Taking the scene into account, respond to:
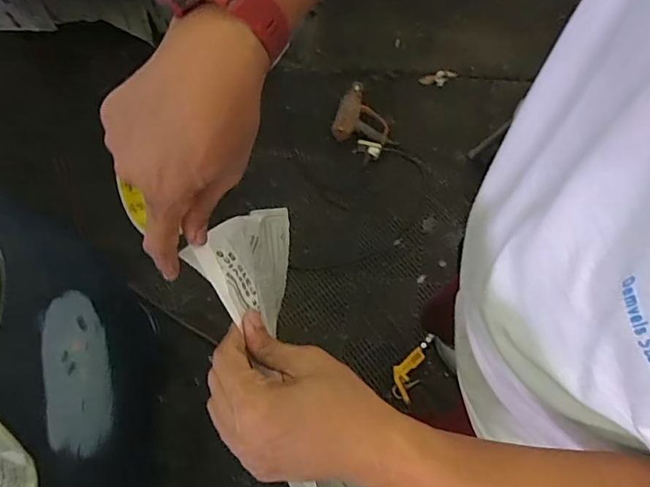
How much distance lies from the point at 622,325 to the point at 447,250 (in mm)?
1295

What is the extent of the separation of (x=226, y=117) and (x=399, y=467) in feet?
0.78

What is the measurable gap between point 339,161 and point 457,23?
0.76 m

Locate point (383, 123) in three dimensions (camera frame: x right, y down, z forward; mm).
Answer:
(202, -418, 1730)

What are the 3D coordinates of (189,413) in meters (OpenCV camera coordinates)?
(-0.373, 0.466, 1.367)

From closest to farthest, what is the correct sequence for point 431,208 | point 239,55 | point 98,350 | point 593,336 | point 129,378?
point 239,55 → point 593,336 → point 98,350 → point 129,378 → point 431,208

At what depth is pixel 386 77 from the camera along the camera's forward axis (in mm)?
1827

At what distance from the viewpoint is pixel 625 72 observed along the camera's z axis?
0.840ft

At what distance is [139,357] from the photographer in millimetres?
1362

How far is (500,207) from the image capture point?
40.5 cm

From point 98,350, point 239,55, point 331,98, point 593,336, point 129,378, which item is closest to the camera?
point 239,55

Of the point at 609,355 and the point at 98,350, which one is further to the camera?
the point at 98,350

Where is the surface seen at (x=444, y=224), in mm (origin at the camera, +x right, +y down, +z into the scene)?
(374, -60, 1558)

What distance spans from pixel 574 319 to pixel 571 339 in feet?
0.06

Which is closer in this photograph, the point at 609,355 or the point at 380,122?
the point at 609,355

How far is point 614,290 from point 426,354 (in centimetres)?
116.9

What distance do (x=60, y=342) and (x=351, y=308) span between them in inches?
35.43

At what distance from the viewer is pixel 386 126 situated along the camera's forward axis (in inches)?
68.10

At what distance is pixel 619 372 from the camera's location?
0.929 feet

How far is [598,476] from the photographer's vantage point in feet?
1.00

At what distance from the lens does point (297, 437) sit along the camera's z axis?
0.31 m

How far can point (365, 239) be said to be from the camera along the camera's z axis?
156.4cm

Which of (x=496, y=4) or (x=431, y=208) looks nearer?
(x=431, y=208)
